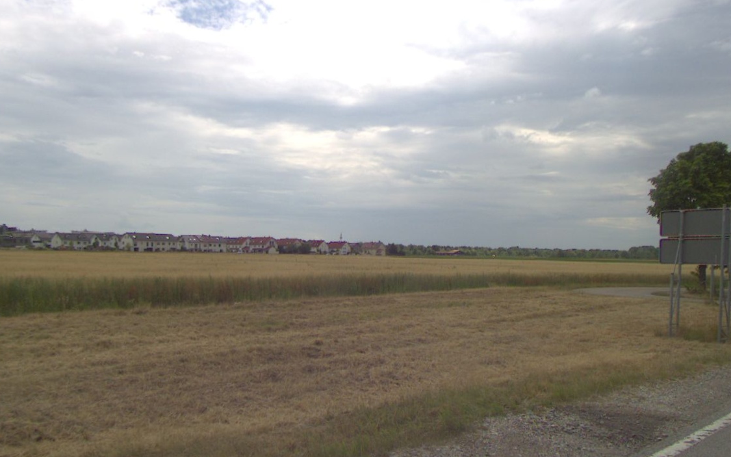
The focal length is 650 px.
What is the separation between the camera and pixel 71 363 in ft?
29.9

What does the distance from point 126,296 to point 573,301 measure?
53.4 feet

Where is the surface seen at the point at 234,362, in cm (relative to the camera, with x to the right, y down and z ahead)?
(-195, 191, 940)

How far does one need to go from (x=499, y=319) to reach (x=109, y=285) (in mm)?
11267

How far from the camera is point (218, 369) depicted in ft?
28.9

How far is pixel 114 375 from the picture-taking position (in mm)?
8447

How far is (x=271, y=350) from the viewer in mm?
10665

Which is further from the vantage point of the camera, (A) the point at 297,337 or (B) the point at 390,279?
(B) the point at 390,279

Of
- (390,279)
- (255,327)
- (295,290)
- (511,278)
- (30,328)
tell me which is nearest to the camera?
(30,328)

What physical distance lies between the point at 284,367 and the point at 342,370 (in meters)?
0.82

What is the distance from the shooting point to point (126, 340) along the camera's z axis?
38.6ft

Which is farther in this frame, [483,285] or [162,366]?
[483,285]

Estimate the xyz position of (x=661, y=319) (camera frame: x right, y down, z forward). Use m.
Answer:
(8.16, 2.45, 18.28)

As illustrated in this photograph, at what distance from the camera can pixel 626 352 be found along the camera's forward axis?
1177cm

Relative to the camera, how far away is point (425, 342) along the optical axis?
12873 millimetres

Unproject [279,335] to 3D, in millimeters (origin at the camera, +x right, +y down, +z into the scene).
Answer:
(-1775, 2099, 12951)

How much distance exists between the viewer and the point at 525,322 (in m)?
17.3

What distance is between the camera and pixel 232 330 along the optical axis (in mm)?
13558

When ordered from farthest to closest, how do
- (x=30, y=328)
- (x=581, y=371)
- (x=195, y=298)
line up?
(x=195, y=298)
(x=30, y=328)
(x=581, y=371)

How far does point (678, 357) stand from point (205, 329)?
9087 millimetres

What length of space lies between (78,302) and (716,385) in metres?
15.4

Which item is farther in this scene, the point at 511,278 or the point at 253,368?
the point at 511,278

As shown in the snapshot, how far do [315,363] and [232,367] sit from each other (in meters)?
1.26
